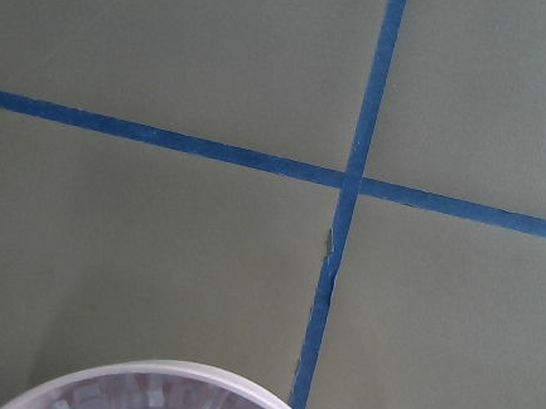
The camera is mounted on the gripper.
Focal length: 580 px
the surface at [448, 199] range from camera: 13.0 in
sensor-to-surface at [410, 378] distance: 13.1 in
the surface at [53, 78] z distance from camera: 13.7 in
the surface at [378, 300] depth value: 13.1 in
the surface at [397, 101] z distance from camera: 13.1 in
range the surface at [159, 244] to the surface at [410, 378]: 6.5 in
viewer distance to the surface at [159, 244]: 13.5 in
